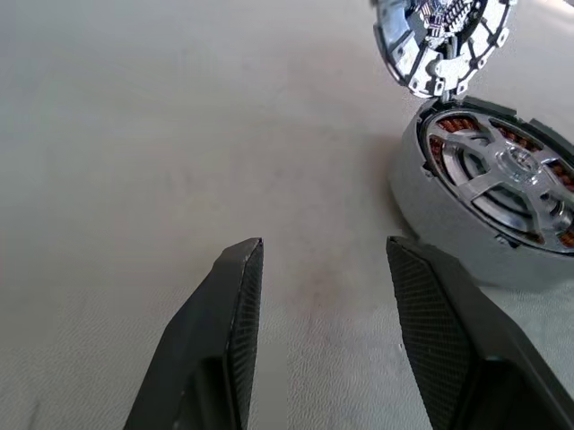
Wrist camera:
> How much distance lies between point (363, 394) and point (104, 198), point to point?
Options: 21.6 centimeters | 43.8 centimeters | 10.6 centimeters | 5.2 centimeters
10.6 centimeters
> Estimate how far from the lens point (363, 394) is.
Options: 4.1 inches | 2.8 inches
4.1 inches
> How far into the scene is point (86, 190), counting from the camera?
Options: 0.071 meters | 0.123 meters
0.123 meters
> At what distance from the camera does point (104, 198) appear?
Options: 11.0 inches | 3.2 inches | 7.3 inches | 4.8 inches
4.8 inches
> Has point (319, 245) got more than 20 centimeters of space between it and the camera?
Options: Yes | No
No
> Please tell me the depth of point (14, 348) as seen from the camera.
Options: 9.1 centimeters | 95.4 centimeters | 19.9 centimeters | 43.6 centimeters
9.1 centimeters
